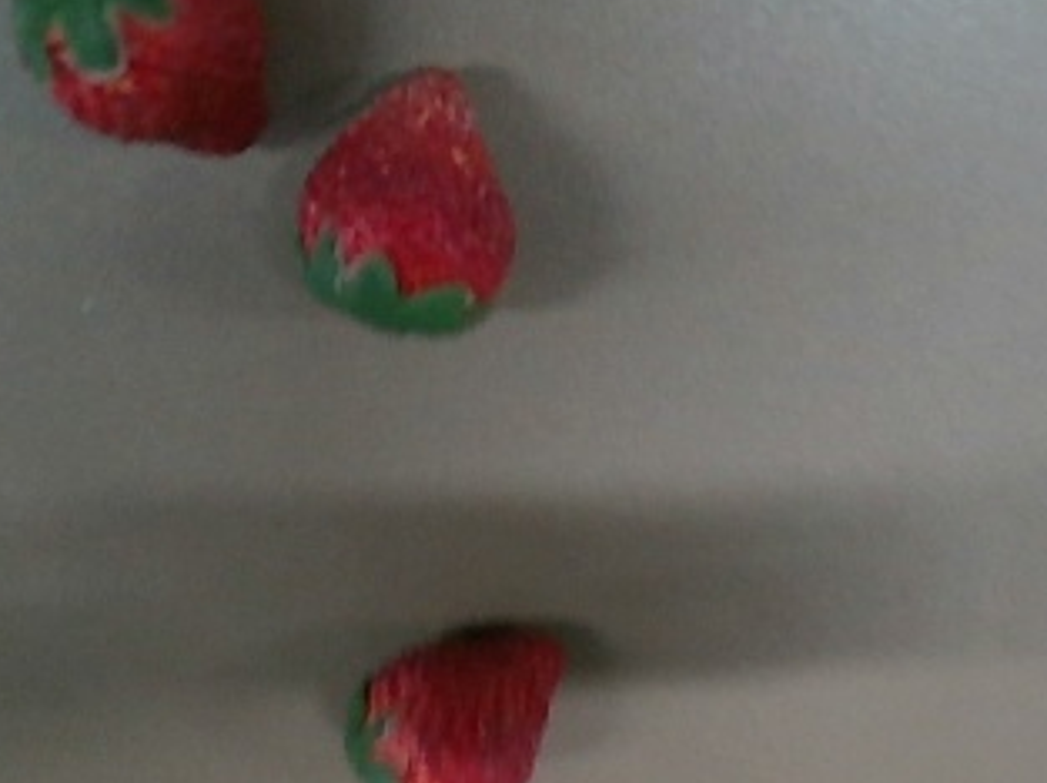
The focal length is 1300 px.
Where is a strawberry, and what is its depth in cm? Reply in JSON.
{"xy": [138, 15], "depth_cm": 15.9}
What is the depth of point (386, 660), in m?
0.229
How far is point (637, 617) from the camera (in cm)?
22.6
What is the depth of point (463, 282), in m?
0.175
